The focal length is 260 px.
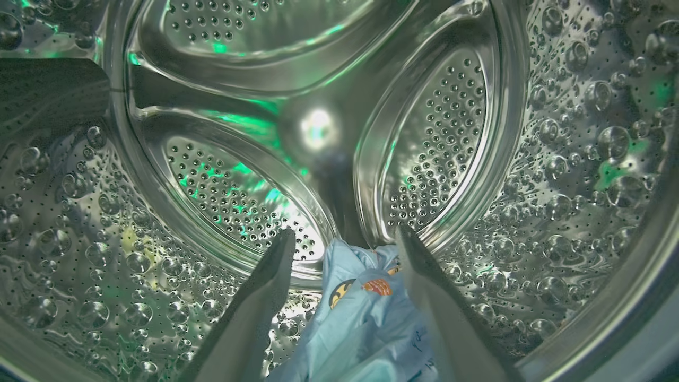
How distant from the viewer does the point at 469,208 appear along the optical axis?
0.35 metres

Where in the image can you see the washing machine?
[435,133]

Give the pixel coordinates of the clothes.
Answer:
[361,324]
